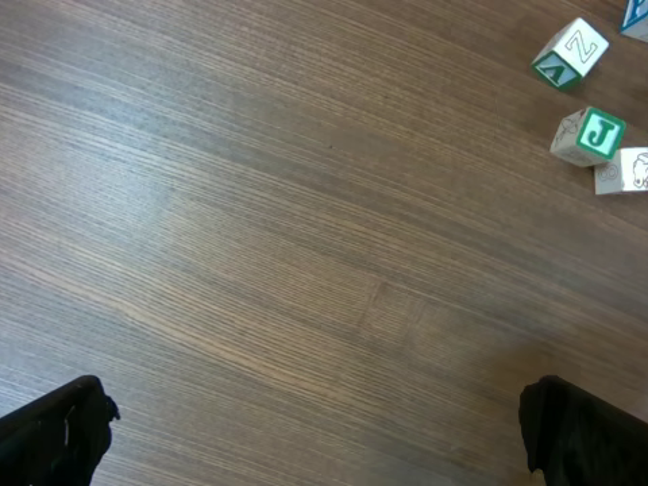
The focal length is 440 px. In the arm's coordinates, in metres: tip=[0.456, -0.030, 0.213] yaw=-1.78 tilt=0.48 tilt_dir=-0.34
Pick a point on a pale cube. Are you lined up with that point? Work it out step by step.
Pale cube: at (578, 46)
Spot straight below the gripper: (298, 295)
Gap right in the image: about 0.193 m
Gap up in the image: about 0.178 m
Image right, in the arm's axes = (cos(yaw), sin(yaw)) = (cos(-1.78), sin(-1.78)) = (-0.208, -0.978)
Image up, in the arm's axes = (-sin(yaw), cos(yaw)) = (0.978, -0.208)
Move = gap right * image right + gap up * image up = 0.193 * (-0.208, -0.978) + 0.178 * (0.978, -0.208) = (0.134, -0.226) m
Target = tip + move = (0.456, -0.030) + (0.134, -0.226) = (0.590, -0.256) m
Length of the move = sqrt(0.134^2 + (-0.226)^2) = 0.263 m
Lined up (within 0.02 m)? 0.263 >= 0.02, so no
